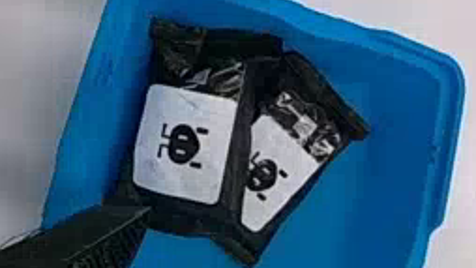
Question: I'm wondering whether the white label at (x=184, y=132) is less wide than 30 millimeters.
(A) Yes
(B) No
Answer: (B)

